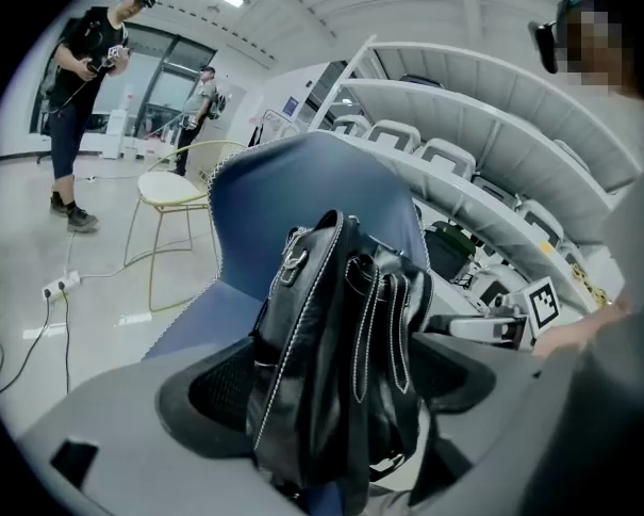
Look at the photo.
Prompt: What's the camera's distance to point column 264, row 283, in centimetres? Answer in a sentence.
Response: The distance from the camera to point column 264, row 283 is 34.6 centimetres.

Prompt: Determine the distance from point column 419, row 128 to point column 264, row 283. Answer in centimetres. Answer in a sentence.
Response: A string stretched from point column 419, row 128 to point column 264, row 283 would measure 139.0 centimetres.

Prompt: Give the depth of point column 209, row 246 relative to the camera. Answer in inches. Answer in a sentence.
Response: The depth of point column 209, row 246 is 42.2 inches.

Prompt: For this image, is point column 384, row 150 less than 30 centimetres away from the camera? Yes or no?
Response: No.

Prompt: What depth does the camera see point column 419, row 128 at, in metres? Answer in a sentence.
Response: From where the picture was taken, point column 419, row 128 is about 0.859 metres away.

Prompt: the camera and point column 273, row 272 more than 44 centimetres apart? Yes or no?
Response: No.

